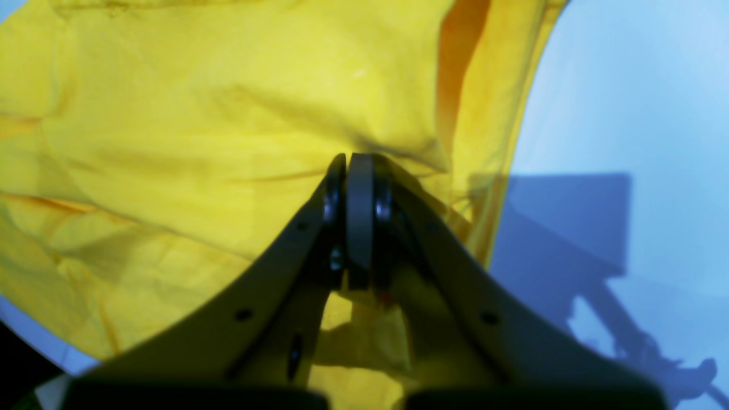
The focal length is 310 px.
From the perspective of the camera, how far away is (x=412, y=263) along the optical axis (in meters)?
0.079

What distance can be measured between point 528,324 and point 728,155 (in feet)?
0.296

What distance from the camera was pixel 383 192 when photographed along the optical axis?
9.3cm

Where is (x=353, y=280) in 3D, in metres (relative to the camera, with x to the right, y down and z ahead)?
(-0.004, 0.022, 0.094)

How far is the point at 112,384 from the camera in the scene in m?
0.039

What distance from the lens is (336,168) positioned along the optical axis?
0.335 ft

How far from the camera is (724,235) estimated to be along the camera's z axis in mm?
92

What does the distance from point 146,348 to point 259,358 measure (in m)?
0.018

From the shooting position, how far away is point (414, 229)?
8.2cm

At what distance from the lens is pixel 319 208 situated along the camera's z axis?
90 mm

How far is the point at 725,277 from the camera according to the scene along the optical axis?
0.094 metres

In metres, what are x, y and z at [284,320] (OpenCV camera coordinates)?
(-0.016, 0.023, 0.063)

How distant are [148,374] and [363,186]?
0.207 ft

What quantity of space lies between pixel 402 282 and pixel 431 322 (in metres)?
0.018

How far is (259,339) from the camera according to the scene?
0.176 ft

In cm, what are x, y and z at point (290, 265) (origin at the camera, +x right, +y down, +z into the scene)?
(-1.7, 1.4, 7.2)

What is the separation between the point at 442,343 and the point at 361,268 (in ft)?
0.108
